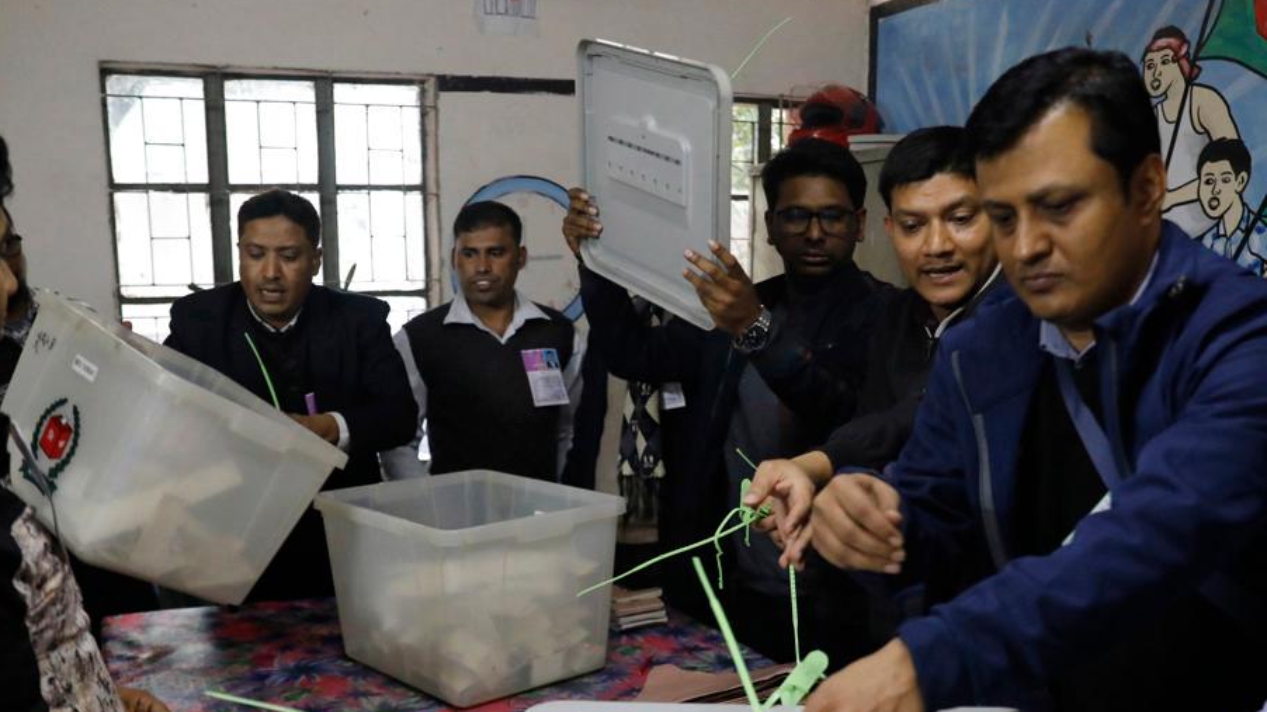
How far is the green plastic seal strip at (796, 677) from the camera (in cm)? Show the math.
Edges: (823, 652), (772, 707)
Real size ≈ 6.4 cm
Size in the image = sqrt((823 - 772)^2 + (707 - 652)^2) = 75 px
Focal length ≈ 1130 px
Depth = focal length * real size / size in the image = 1130 * 6.4 / 75 = 96.4 cm
